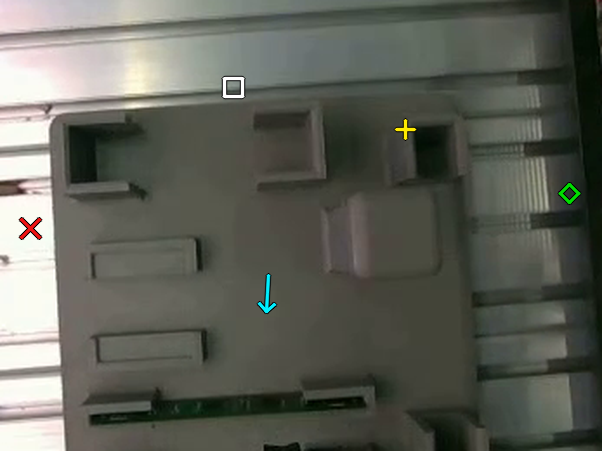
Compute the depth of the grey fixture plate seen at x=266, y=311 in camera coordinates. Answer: 36 centimetres
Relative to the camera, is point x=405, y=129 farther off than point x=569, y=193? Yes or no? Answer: No
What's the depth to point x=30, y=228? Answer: 36 centimetres
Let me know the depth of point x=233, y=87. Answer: 37 centimetres
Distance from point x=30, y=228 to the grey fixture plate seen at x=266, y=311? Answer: 13 centimetres
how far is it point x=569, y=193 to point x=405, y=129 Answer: 11 centimetres
